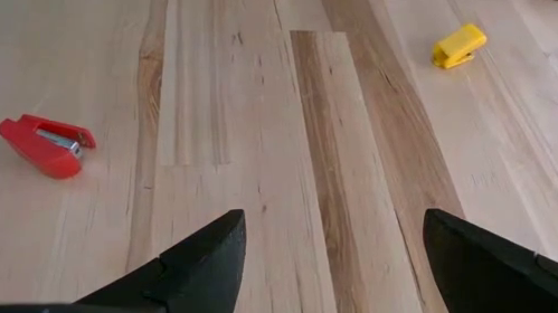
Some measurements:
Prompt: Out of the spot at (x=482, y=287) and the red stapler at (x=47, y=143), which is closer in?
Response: the spot at (x=482, y=287)

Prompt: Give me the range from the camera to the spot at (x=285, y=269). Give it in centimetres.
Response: 18.2 centimetres

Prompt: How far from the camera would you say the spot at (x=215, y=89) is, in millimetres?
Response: 237 millimetres

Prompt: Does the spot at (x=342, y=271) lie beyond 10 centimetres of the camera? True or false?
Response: true

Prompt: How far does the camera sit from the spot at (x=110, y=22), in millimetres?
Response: 259 millimetres

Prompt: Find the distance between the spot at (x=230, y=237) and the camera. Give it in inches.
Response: 3.5 inches

